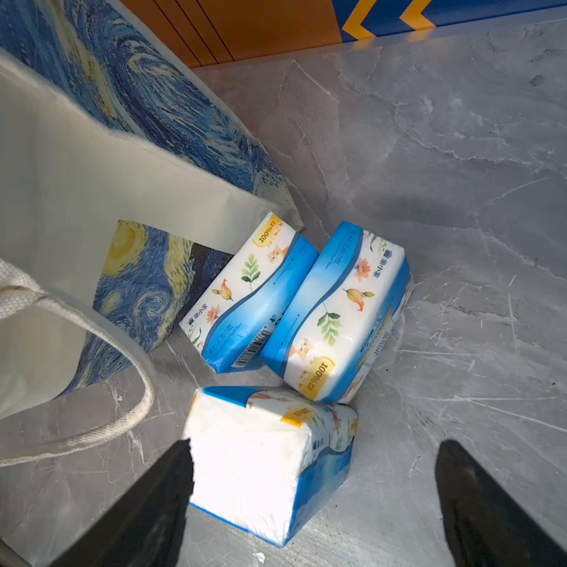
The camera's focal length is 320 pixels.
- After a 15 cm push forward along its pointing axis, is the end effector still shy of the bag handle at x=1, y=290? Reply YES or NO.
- NO
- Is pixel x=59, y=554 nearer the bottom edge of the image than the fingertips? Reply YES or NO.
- YES
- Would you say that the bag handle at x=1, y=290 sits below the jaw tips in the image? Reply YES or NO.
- NO
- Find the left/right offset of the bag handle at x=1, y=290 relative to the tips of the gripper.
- left 15.5 cm
